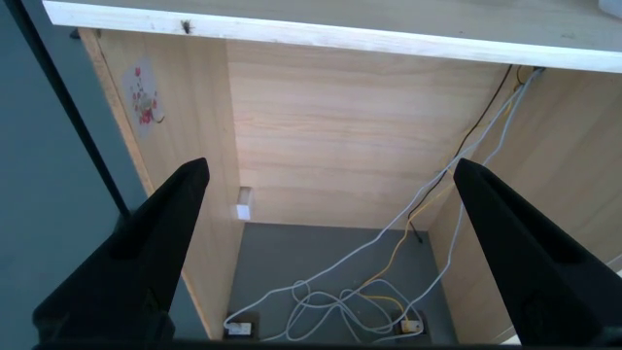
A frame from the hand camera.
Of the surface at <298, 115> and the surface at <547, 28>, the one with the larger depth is the surface at <298, 115>.
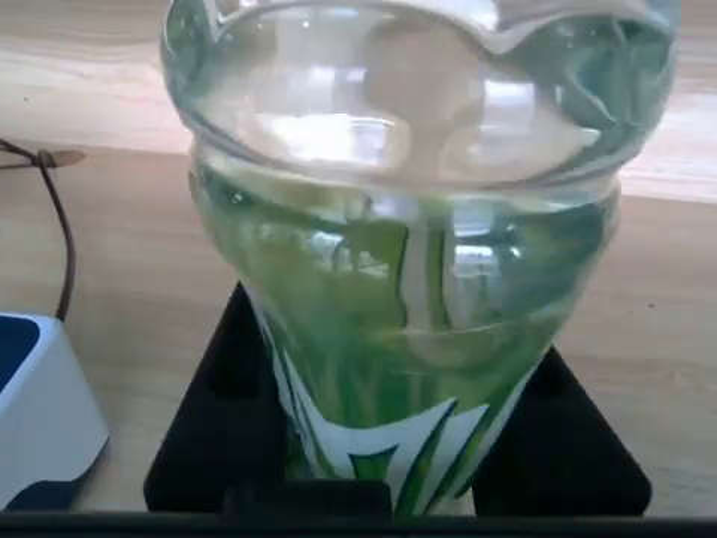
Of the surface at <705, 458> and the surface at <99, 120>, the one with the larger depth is the surface at <99, 120>.
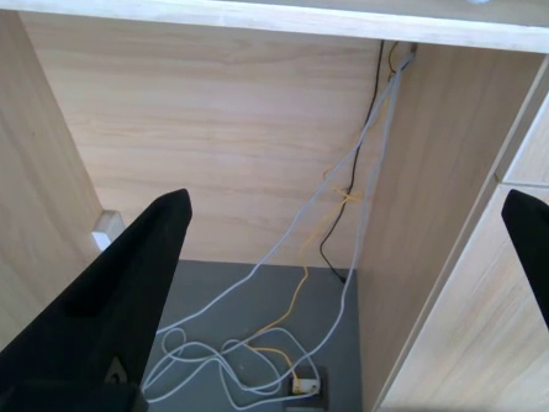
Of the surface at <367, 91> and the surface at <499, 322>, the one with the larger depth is the surface at <367, 91>.
